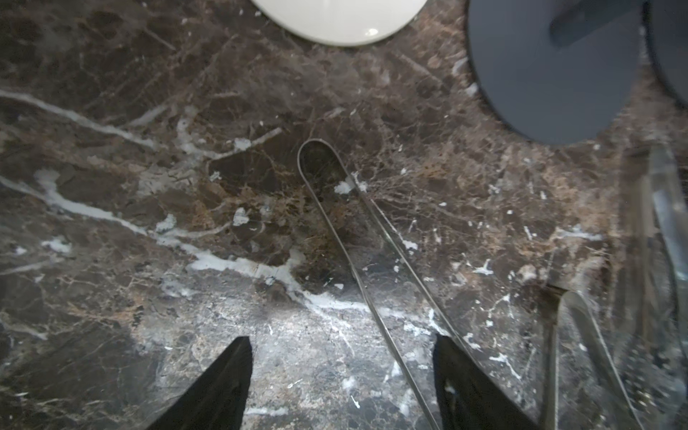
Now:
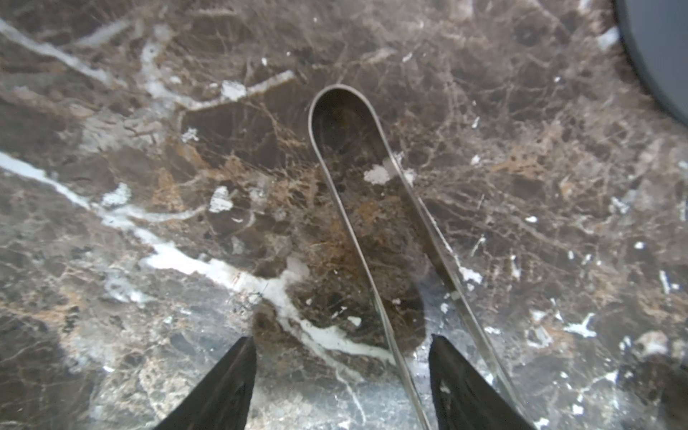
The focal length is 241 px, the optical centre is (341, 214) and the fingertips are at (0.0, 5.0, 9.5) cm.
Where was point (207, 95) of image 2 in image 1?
[225, 148]
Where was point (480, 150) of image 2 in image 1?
[405, 165]
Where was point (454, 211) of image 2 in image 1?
[394, 205]
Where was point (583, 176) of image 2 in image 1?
[470, 173]
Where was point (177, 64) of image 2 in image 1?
[202, 130]
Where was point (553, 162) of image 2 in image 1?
[450, 167]
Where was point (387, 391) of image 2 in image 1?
[366, 331]
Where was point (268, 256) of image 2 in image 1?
[276, 250]
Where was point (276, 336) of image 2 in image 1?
[287, 305]
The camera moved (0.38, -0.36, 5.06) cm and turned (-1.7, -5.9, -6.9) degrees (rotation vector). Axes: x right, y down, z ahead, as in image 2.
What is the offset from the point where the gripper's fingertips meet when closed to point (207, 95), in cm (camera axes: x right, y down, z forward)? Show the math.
Same point in image 1: (225, 148)
Lens distortion: small
Corrected for the turn = (225, 148) rotated by (1.7, 5.9, 6.9) degrees = (262, 132)
Parallax in x = 262 − 207 = 55 px
Pixels from centre = 262 − 341 = -79 px
Depth = (focal length × move right − pixels from centre × move ahead) ÷ parallax = (241 × 0.38 − (-79) × 5.06) ÷ 55 = (91.58 − (-399.74)) ÷ 55 = 491.32 ÷ 55 = 8.9 cm
Right of the camera ≈ -5.0 cm
Down from the camera ≈ -4.2 cm
From the fingertips = (right, down, depth) − fingertips = (-5.0, -4.2, 8.9) − (0.0, 5.0, 9.5) = (-5.0, -9.2, -0.6) cm
Between the fingers? no
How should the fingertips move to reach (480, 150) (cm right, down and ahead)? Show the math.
Same point in image 1: (405, 165)
Lens distortion: small
Corrected for the turn = (405, 165) rotated by (1.7, 5.9, 6.9) degrees = (439, 166)
Parallax in x = 439 − 480 = -41 px
Pixels from centre = 439 − 341 = 98 px
Depth = (focal length × move right − pixels from centre × move ahead) ÷ parallax = (241 × 0.38 − 98 × 5.06) ÷ (-41) = (91.58 − 495.88) ÷ (-41) = -404.3 ÷ (-41) = 9.9 cm
Right of the camera ≈ 5.7 cm
Down from the camera ≈ -2.4 cm
From the fingertips = (right, down, depth) − fingertips = (5.7, -2.4, 9.9) − (0.0, 5.0, 9.5) = (5.7, -7.4, 0.4) cm
Between the fingers? no
